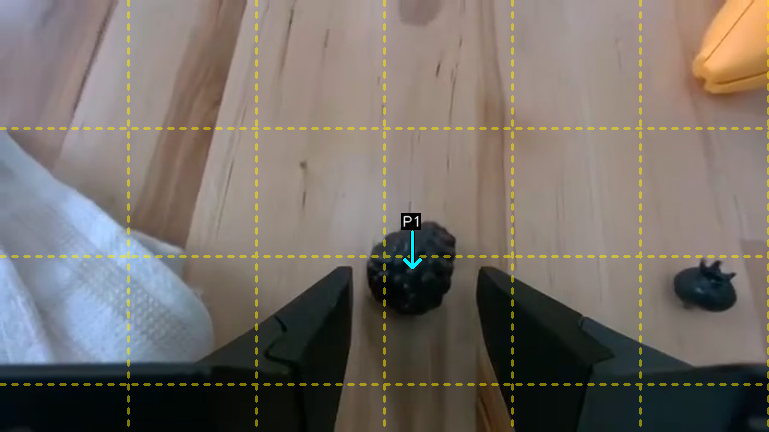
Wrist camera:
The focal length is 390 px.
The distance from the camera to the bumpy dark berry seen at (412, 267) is ten centimetres.
